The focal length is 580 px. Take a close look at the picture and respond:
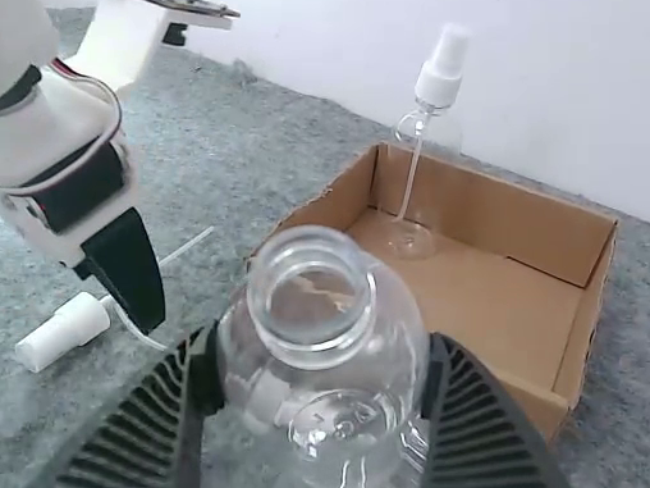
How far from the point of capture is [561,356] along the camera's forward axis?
305 mm

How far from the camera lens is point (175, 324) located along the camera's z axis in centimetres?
29.8

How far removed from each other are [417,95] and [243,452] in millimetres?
205

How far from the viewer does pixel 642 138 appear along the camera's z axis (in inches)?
15.94

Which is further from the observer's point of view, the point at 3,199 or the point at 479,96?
the point at 479,96

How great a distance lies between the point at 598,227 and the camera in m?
0.330

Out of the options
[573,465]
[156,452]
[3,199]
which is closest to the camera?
[156,452]

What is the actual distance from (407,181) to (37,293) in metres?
0.219

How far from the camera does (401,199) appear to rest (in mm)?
371

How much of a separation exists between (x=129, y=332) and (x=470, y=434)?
9.20 inches

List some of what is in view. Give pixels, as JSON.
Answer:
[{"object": "uncapped bottle", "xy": [323, 349]}]

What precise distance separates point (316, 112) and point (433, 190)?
16.6 centimetres

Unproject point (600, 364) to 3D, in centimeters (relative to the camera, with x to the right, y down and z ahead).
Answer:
(14.3, 6.2, 30.6)

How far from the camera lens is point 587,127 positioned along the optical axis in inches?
16.58

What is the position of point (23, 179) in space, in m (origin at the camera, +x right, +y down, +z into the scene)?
(-0.098, -0.021, 0.185)

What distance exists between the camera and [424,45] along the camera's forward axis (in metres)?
0.455

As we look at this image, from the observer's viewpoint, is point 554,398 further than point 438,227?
No

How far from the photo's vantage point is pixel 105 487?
0.081 m
